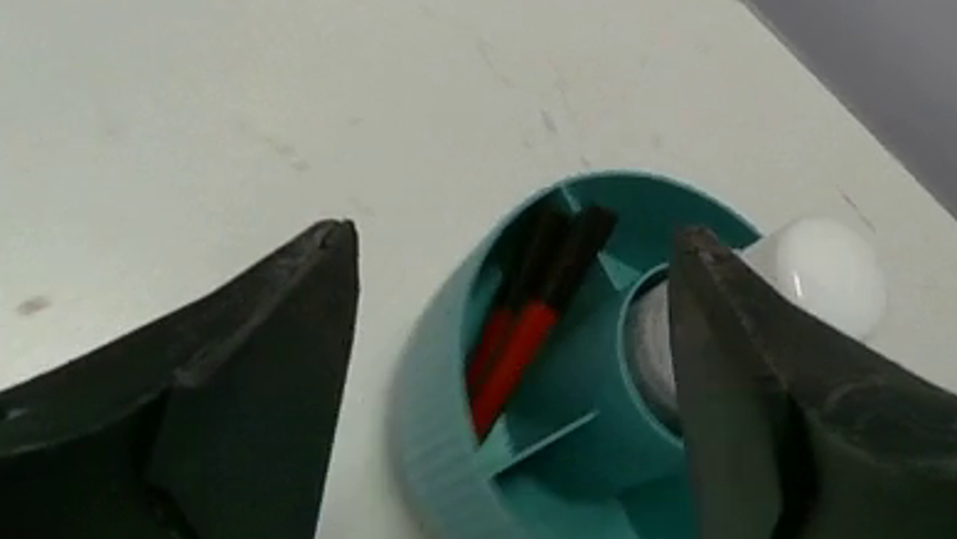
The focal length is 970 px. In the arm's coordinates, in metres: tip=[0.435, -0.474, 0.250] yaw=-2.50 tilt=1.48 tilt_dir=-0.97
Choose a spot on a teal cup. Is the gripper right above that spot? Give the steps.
Teal cup: pixel (564, 515)
Spot straight below the gripper: (241, 526)
Offset right in the picture: about 0.109 m
Offset up in the picture: about 0.009 m
Picture right, in the arm's axes = (cos(yaw), sin(yaw)) = (cos(-2.50), sin(-2.50)) = (-0.801, -0.598)
Picture up, in the arm's axes = (-sin(yaw), cos(yaw)) = (0.598, -0.801)
Move = offset right * picture right + offset up * picture up = 0.109 * (-0.801, -0.598) + 0.009 * (0.598, -0.801) = (-0.082, -0.072) m
New position = tip + move = (0.435, -0.474) + (-0.082, -0.072) = (0.353, -0.546) m
Length of the move = sqrt((-0.082)^2 + (-0.072)^2) = 0.109 m
Lined up (within 0.02 m)? 0.109 >= 0.02, so no
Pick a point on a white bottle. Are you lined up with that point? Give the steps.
White bottle: pixel (815, 262)
Spot straight below the gripper: (241, 526)
Offset right in the picture: about 0.097 m
Offset up in the picture: about 0.036 m
Picture right, in the arm's axes = (cos(yaw), sin(yaw)) = (cos(-2.50), sin(-2.50)) = (-0.801, -0.598)
Picture up, in the arm's axes = (-sin(yaw), cos(yaw)) = (0.598, -0.801)
Move = offset right * picture right + offset up * picture up = 0.097 * (-0.801, -0.598) + 0.036 * (0.598, -0.801) = (-0.056, -0.087) m
New position = tip + move = (0.435, -0.474) + (-0.056, -0.087) = (0.379, -0.561) m
Length of the move = sqrt((-0.056)^2 + (-0.087)^2) = 0.103 m
Lined up (within 0.02 m)? 0.103 >= 0.02, so no
